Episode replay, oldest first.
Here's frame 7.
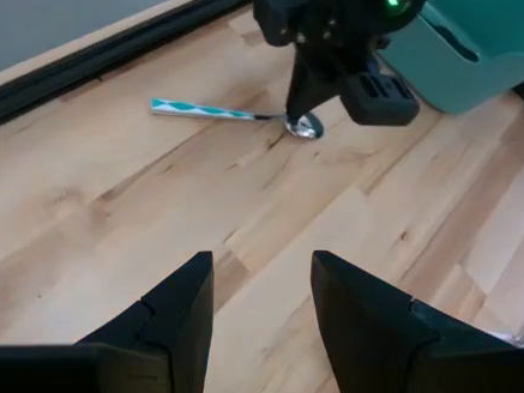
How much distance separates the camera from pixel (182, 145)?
14 inches
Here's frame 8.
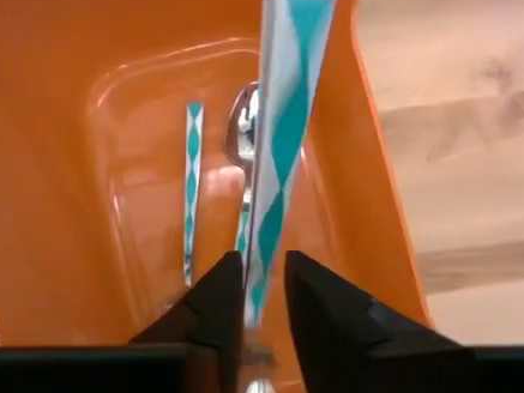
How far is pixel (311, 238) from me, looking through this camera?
11 inches
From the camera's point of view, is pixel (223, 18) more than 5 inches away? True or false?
true
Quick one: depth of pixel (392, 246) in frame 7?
15 inches
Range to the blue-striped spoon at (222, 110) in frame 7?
15 inches
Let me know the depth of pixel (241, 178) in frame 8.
11 inches
